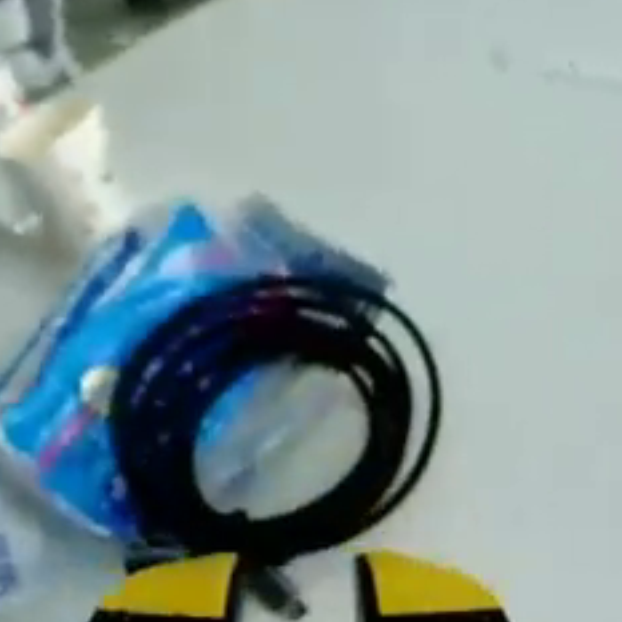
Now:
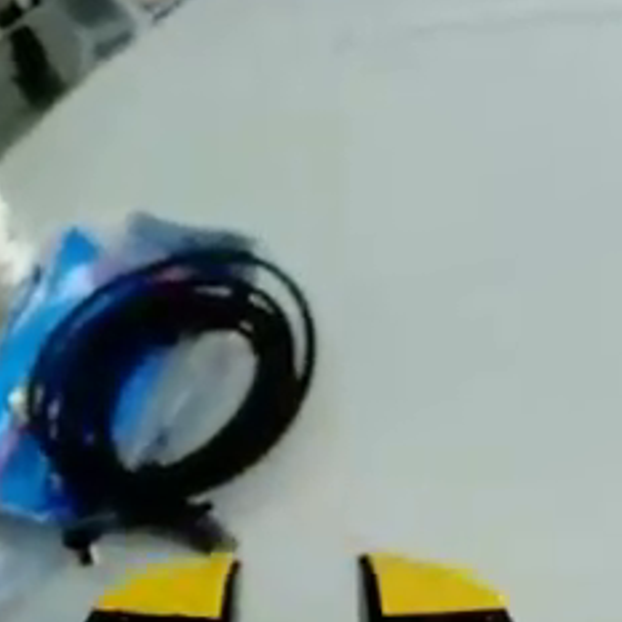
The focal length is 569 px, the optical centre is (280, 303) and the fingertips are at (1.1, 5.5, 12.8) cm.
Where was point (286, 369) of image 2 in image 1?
[399, 439]
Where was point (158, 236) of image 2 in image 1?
[282, 240]
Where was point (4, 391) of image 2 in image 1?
[75, 370]
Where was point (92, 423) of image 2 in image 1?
[175, 441]
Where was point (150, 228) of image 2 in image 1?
[274, 227]
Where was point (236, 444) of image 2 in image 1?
[336, 512]
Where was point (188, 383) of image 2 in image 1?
[286, 418]
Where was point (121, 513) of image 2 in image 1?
[191, 548]
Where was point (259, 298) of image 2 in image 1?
[380, 344]
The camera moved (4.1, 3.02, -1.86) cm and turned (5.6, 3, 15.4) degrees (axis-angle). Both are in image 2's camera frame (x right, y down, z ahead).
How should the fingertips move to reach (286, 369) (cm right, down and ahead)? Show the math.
Match in image 1: (399, 439)
Lens distortion: small
With the camera's turn undone = (399, 439) rotated by (-5.6, -3, -15.4) degrees = (411, 463)
Shift in x = 411 − 286 = 125 px
Pixels from centre = 411 − 280 = 131 px
Depth = (focal length × move right − pixels from centre × move ahead) ÷ shift = (569 × 4.1 − 131 × (-1.86)) ÷ 125 = (2332.9 − (-243.66)) ÷ 125 = 2576.56 ÷ 125 = 20.6 cm
Right of the camera = (x − centre x) × depth ÷ focal length = (286 − 280) × 20.6 ÷ 569 = 0.2 cm
Down from the camera = (y − centre y) × depth ÷ focal length = (369 − 303) × 20.6 ÷ 569 = 2.4 cm
Offset = (right, down, depth) − fingertips = (0.2, 2.4, 20.6) − (1.1, 5.5, 12.8) = (-0.9, -3.1, 7.8) cm
If I closed now, would that point be between the fingertips? no
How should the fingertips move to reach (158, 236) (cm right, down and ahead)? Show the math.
Match in image 1: (282, 240)
Lens distortion: small
With the camera's turn undone = (282, 240) rotated by (-5.6, -3, -15.4) degrees = (243, 301)
Shift in x = 243 − 158 = 85 px
Pixels from centre = 243 − 280 = -37 px
Depth = (focal length × move right − pixels from centre × move ahead) ÷ shift = (569 × 4.1 − (-37) × (-1.86)) ÷ 85 = (2332.9 − 68.82) ÷ 85 = 2264.08 ÷ 85 = 26.6 cm
Right of the camera = (x − centre x) × depth ÷ focal length = (158 − 280) × 26.6 ÷ 569 = -5.7 cm
Down from the camera = (y − centre y) × depth ÷ focal length = (236 − 303) × 26.6 ÷ 569 = -3.1 cm
Offset = (right, down, depth) − fingertips = (-5.7, -3.1, 26.6) − (1.1, 5.5, 12.8) = (-6.8, -8.6, 13.8) cm
If I closed now, would that point be between the fingertips? no
